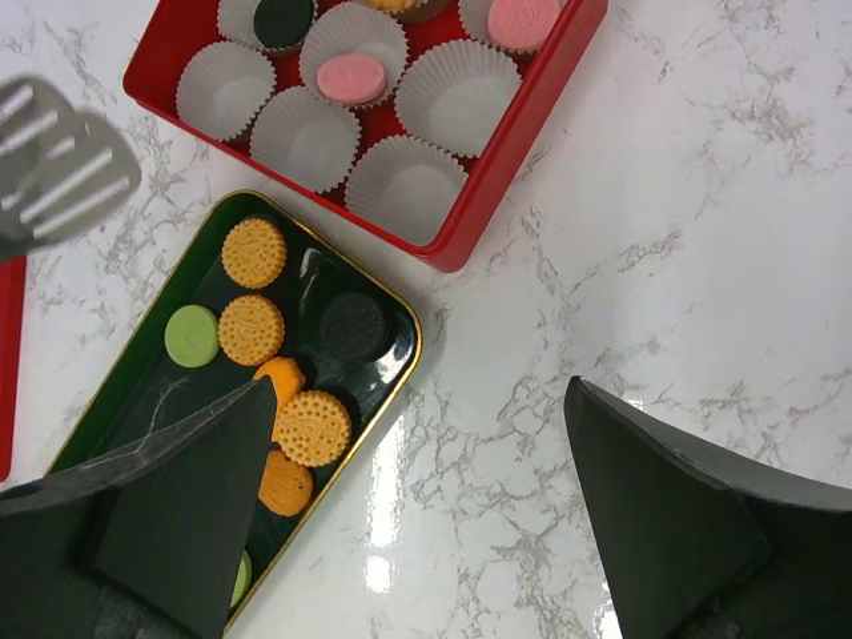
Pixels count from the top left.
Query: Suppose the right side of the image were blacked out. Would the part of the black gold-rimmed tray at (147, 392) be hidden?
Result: No
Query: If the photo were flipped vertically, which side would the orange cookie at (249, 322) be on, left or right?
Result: Left
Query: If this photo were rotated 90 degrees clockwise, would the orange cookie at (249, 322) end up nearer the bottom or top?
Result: Top
